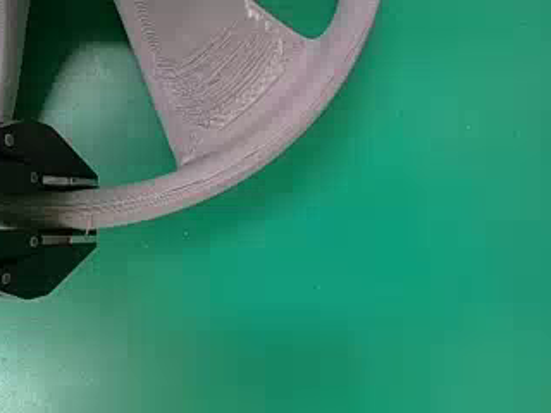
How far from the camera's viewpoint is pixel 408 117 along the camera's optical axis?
0.27m

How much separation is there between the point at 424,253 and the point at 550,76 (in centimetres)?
16.9

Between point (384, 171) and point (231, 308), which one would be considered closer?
point (231, 308)

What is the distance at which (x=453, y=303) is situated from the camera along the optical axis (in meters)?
0.28

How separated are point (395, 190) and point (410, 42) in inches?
4.17

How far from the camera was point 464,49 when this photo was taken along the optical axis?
11.01 inches

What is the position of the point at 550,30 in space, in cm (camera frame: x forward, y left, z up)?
(29.7, -20.7, 13.4)

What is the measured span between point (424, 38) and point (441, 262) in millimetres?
160

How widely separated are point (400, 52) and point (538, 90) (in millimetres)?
114

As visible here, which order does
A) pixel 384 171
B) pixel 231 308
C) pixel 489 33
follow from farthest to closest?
1. pixel 489 33
2. pixel 384 171
3. pixel 231 308

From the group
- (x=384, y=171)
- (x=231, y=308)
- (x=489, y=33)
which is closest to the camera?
(x=231, y=308)

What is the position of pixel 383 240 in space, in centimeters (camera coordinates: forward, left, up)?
(26.4, -7.4, -2.3)

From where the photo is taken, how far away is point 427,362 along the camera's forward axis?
27.0 centimetres

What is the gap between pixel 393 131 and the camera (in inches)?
10.49

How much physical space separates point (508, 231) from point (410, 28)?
0.539ft

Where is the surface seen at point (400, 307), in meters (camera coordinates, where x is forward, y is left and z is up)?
(0.266, -0.087, -0.070)

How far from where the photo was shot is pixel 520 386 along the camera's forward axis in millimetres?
286

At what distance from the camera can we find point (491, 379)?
11.04 inches

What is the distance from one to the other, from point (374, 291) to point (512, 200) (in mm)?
126

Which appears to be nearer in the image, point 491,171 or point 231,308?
point 231,308

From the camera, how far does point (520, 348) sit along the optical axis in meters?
0.29

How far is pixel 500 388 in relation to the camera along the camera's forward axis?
0.28m

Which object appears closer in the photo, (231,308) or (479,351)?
(231,308)
